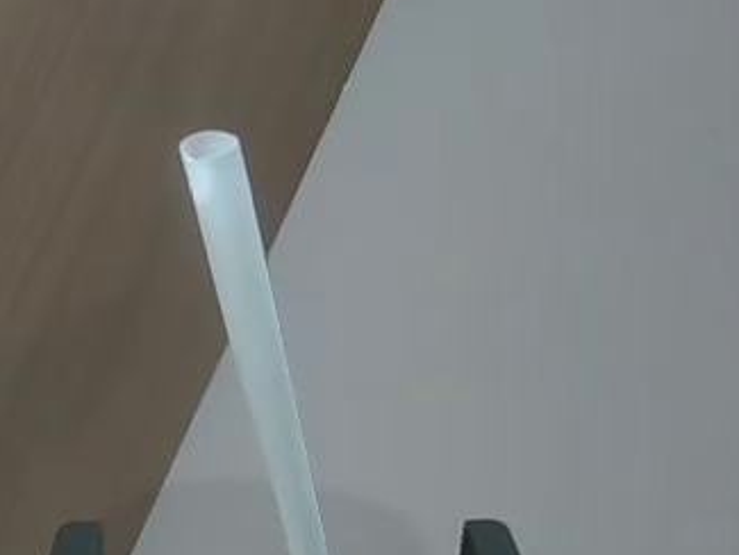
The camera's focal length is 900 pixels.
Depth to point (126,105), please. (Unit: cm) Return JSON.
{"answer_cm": 51}

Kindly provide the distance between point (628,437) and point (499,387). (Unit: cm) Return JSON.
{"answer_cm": 10}

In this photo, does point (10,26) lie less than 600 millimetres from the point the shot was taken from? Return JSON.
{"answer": true}

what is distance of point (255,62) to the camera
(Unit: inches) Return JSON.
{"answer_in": 25}

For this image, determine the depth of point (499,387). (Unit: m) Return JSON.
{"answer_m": 0.71}

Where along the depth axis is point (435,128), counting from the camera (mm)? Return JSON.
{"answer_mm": 748}

